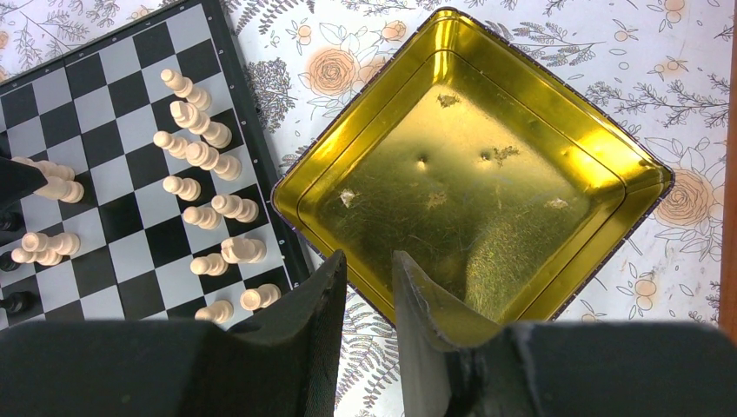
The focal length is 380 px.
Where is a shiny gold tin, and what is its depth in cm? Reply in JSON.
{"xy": [469, 169], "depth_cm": 26.6}
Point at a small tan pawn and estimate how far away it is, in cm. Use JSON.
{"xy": [218, 310], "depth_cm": 25.9}
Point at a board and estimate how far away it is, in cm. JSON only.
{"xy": [85, 113], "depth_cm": 30.2}
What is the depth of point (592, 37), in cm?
27.0
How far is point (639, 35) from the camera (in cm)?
26.5
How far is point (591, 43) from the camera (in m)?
0.269
